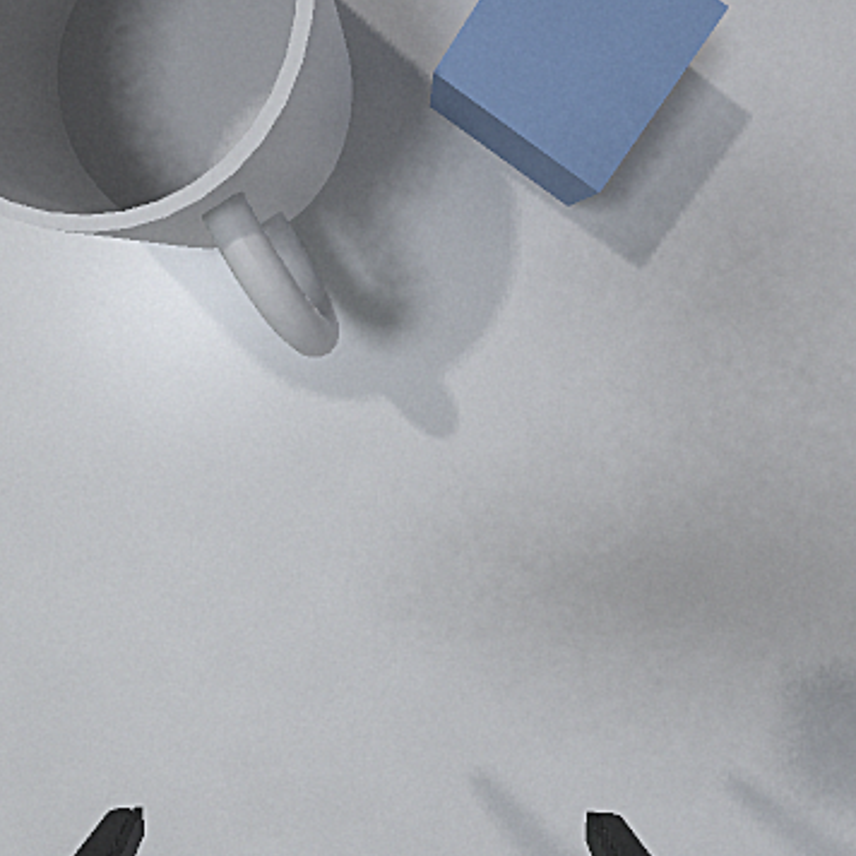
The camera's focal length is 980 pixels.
(1) To aim at the mug near (119, 97), where should the TCP go, across and up or down?
Options: right by 2.7 inches and down by 5.4 inches | right by 2.7 inches and up by 5.4 inches | left by 2.7 inches and up by 5.4 inches | left by 2.7 inches and down by 5.4 inches
Solution: left by 2.7 inches and up by 5.4 inches
(2) Which way is the block near (573, 61) from the fingertips, left or right, and how far?
Options: left by 1.9 inches | right by 1.9 inches
Solution: right by 1.9 inches
(3) What's the planar correction from the current tool axis to the surface at (294, 409)?
Options: right by 0.9 inches and down by 1.9 inches | left by 0.9 inches and down by 1.9 inches | left by 0.9 inches and up by 1.9 inches | right by 0.9 inches and up by 1.9 inches
Solution: left by 0.9 inches and up by 1.9 inches
